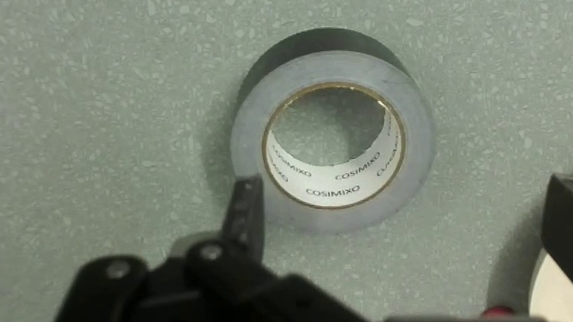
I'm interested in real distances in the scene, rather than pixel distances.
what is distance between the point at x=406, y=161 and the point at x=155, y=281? about 218 mm
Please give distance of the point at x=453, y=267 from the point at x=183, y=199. about 213 mm
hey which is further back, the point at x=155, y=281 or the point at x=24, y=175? the point at x=24, y=175
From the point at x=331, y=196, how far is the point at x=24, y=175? about 214 mm
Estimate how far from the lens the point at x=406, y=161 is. about 308 mm
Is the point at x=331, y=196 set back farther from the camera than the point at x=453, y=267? no
